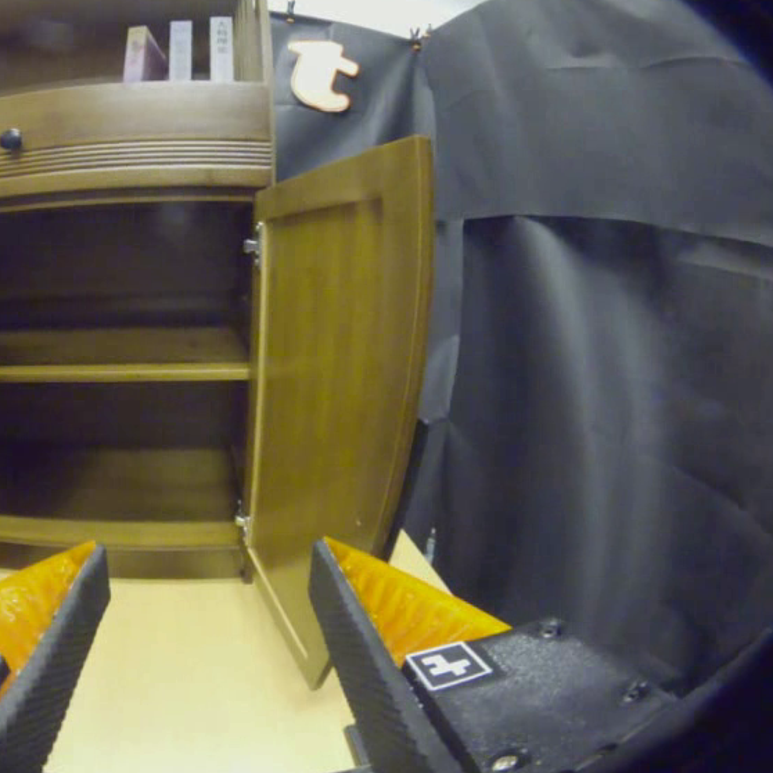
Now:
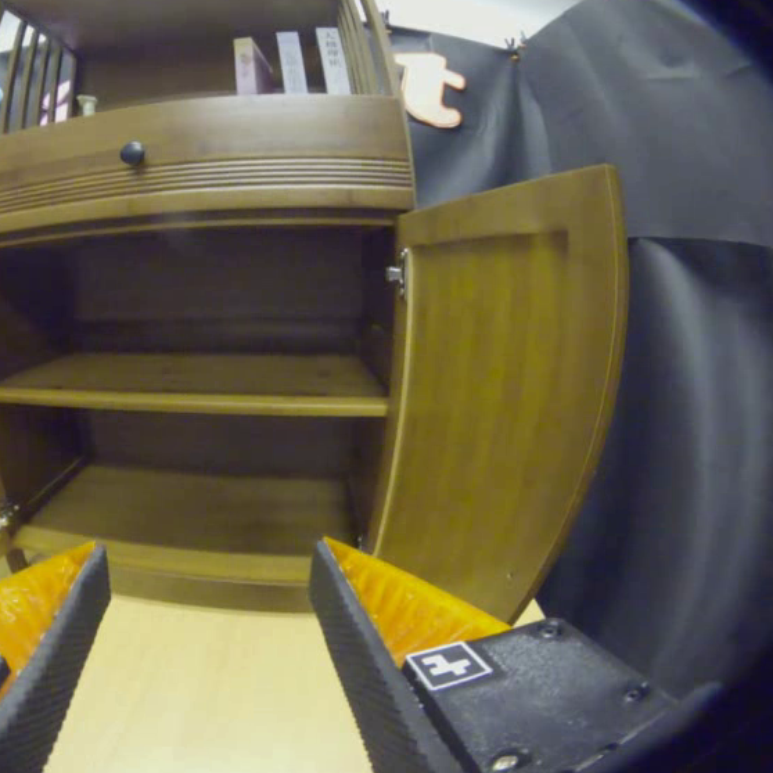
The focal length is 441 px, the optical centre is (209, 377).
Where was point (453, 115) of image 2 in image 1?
[342, 100]
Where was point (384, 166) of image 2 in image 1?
[246, 147]
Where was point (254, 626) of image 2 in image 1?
[149, 591]
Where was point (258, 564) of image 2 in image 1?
[146, 531]
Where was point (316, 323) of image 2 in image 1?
[190, 297]
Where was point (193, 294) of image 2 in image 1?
[72, 272]
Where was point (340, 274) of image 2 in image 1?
[215, 251]
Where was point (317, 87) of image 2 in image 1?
[201, 74]
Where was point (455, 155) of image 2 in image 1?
[337, 138]
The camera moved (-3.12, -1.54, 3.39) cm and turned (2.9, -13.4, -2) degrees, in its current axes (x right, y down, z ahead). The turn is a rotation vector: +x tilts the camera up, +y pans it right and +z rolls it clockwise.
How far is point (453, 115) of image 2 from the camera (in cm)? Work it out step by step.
Match in image 1: (342, 100)
Lens distortion: too large to triangulate
Depth: about 78.5 cm
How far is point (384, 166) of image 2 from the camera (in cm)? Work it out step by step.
Match in image 1: (246, 147)
Lens distortion: too large to triangulate
Depth: about 37.5 cm
